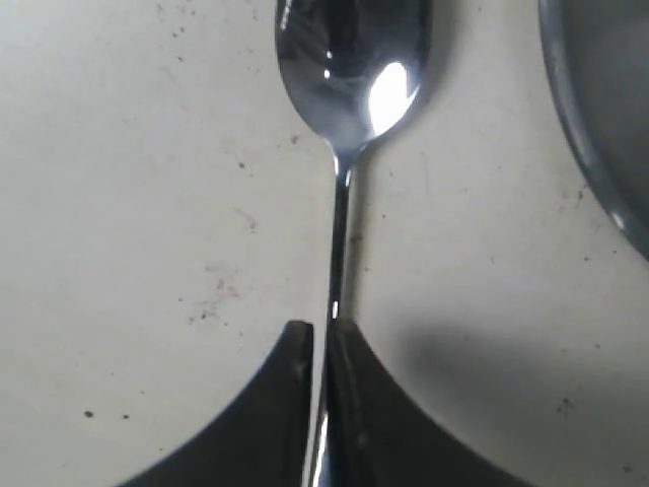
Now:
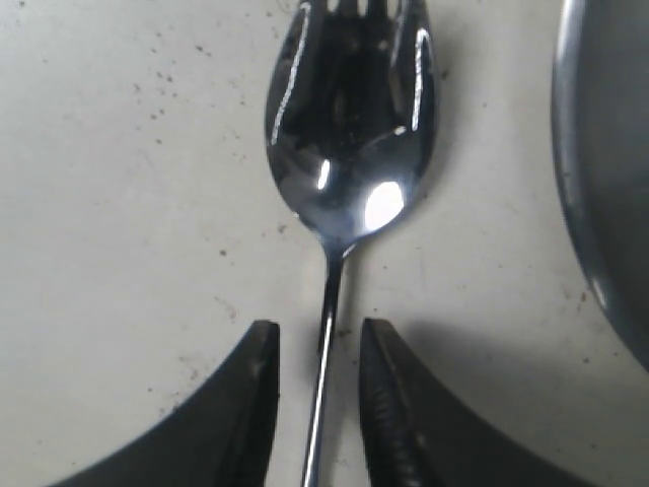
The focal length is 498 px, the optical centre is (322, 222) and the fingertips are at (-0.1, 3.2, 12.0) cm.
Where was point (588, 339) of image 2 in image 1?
[587, 237]
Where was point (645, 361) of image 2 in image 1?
[645, 253]
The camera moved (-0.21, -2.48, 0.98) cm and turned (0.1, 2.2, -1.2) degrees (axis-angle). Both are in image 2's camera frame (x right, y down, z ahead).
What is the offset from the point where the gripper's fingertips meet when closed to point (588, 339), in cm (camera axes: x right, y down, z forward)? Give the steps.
Same point in image 1: (587, 237)
Lens distortion: small
Corrected for the turn = (587, 237) rotated by (-0.1, -2.2, 1.2) degrees = (563, 243)
Parallax in y = 243 - 339 = -96 px
Pixels from centre = 243 - 222 = 21 px
Depth = (focal length * move down - pixels from centre * move ahead) / parallax = (498 * (-2.48) - 21 * 0.98) / (-96) = (-1235.04 - 20.58) / (-96) = -1255.62 / (-96) = 13.1 cm
Right of the camera = (x - centre x) * depth / focal length = (588 - 322) * 13.1 / 498 = 7.0 cm
Down from the camera = (y - centre y) * depth / focal length = (339 - 222) * 13.1 / 498 = 3.1 cm
From the fingertips = (right, down, depth) - fingertips = (7.0, 3.1, 13.1) - (-0.1, 3.2, 12.0) = (7.1, -0.1, 1.1) cm
Is that point where the fingertips would close? no
